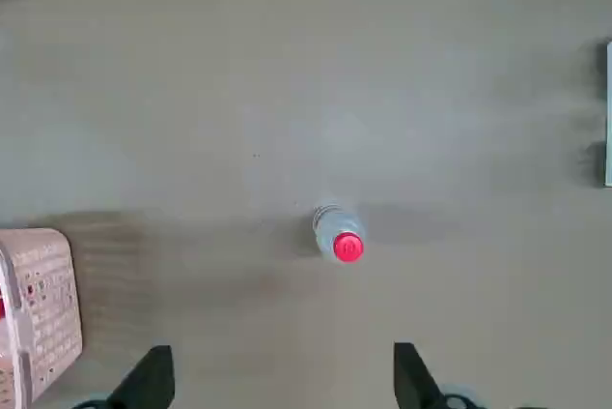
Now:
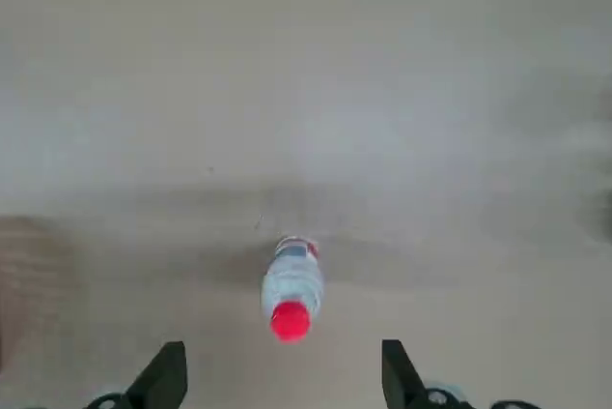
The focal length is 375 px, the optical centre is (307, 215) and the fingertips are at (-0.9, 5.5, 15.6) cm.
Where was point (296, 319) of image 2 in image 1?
[352, 243]
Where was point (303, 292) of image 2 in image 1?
[353, 228]
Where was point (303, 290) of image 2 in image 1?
[353, 228]
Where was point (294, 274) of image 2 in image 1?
[342, 221]
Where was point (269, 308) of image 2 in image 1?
[327, 245]
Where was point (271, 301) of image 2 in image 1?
[328, 239]
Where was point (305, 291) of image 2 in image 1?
[354, 228]
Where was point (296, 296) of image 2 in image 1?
[348, 230]
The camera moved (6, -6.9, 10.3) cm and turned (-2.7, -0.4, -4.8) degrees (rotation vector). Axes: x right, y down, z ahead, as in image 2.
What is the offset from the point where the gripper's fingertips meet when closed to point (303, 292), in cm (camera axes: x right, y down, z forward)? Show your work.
In image 1: (353, 228)
Lens distortion: small
Corrected for the turn = (353, 228) rotated by (2.7, 0.4, 4.8) degrees = (355, 214)
Disparity in y = 214 - 292 = -78 px
Pixels from centre = 214 - 215 = -1 px
Depth = (focal length * move down - pixels from centre * move ahead) / disparity = (375 * (-6.9) - (-1) * 10.3) / (-78) = (-2587.5 - (-10.3)) / (-78) = -2577.2 / (-78) = 33.0 cm
Right of the camera = (x - centre x) * depth / focal length = (303 - 307) * 33.0 / 375 = -0.4 cm
Down from the camera = (y - centre y) * depth / focal length = (292 - 215) * 33.0 / 375 = 6.8 cm
From the fingertips = (right, down, depth) - fingertips = (-0.4, 6.8, 33.0) - (-0.9, 5.5, 15.6) = (0.5, 1.3, 17.4) cm
Between the fingers? no
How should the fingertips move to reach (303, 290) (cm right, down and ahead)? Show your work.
In image 1: (353, 228)
Lens distortion: small
Corrected for the turn = (353, 228) rotated by (2.7, 0.4, 4.8) degrees = (355, 214)
Disparity in y = 214 - 290 = -76 px
Pixels from centre = 214 - 215 = -1 px
Depth = (focal length * move down - pixels from centre * move ahead) / disparity = (375 * (-6.9) - (-1) * 10.3) / (-76) = (-2587.5 - (-10.3)) / (-76) = -2577.2 / (-76) = 33.9 cm
Right of the camera = (x - centre x) * depth / focal length = (303 - 307) * 33.9 / 375 = -0.4 cm
Down from the camera = (y - centre y) * depth / focal length = (290 - 215) * 33.9 / 375 = 6.8 cm
From the fingertips = (right, down, depth) - fingertips = (-0.4, 6.8, 33.9) - (-0.9, 5.5, 15.6) = (0.5, 1.3, 18.3) cm
Between the fingers? no
